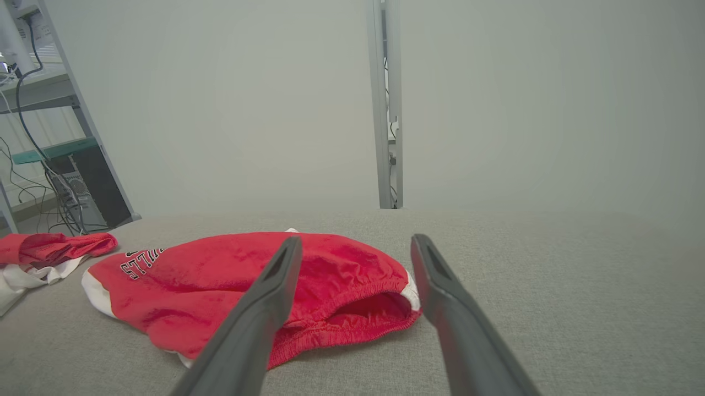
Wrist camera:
* **closest to lens, the waistband at pixel (352, 325) or the garment at pixel (220, 280):** waistband
* **closest to lens, the spot at (600, 218) or the spot at (540, 96):** spot at (600, 218)
* **closest to lens, the spot at (103, 225) or the spot at (558, 197):** spot at (558, 197)
* **the spot at (380, 66) depth from viewpoint (m):** 0.67
* **the spot at (559, 113) range from camera (m):** 0.62
* **the spot at (601, 159) distance from viewpoint (m):** 0.63
* **est. distance the garment at pixel (220, 280) to the waistband at pixel (352, 325) (m):** 0.15
* **estimated 3D distance, the spot at (380, 66) to the spot at (558, 197) (m):** 0.57
